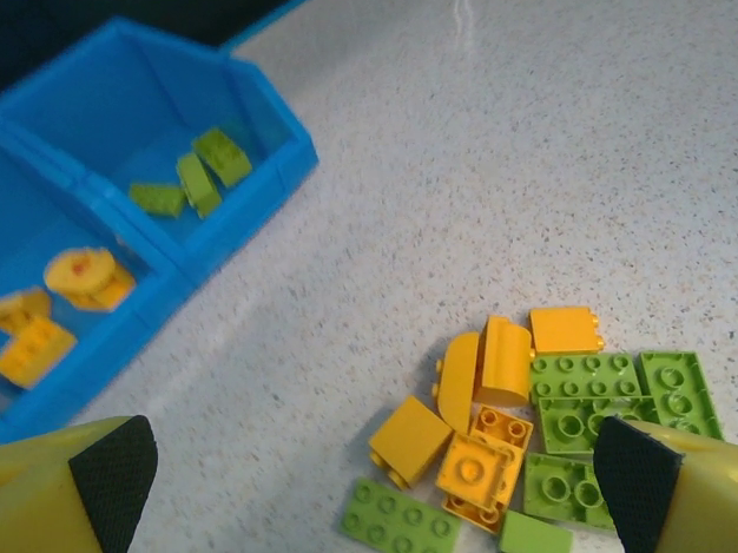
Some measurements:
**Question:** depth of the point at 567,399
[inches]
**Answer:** 10.5

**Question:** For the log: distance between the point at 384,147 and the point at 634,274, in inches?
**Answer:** 9.5

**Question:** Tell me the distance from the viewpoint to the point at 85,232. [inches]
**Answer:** 17.3

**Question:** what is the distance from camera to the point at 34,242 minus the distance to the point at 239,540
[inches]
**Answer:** 6.5

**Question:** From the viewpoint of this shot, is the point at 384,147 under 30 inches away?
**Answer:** yes

